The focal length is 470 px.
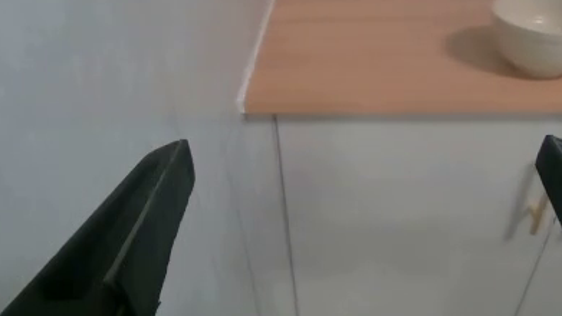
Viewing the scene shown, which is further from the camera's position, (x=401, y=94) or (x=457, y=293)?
(x=457, y=293)

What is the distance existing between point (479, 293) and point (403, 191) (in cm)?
28.9

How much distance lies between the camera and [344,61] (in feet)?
1.959

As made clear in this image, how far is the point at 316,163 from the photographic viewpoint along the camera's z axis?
0.570 metres

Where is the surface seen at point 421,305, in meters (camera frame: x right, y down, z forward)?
(0.243, 0.254, 0.772)

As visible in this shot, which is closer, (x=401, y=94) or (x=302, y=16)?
(x=401, y=94)

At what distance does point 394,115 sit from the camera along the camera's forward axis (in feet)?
1.694

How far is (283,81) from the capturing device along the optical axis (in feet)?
1.841

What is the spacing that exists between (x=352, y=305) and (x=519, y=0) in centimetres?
54.4

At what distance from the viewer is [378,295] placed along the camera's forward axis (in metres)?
0.755

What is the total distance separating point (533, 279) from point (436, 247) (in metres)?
0.189

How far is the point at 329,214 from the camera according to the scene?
62.6cm

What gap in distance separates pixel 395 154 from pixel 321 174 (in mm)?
96

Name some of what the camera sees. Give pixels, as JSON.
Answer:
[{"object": "bowl", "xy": [554, 30]}]

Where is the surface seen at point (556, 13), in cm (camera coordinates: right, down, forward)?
(36.8, -19.4, 58.6)

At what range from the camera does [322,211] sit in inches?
24.60

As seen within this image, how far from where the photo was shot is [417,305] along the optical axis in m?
0.774
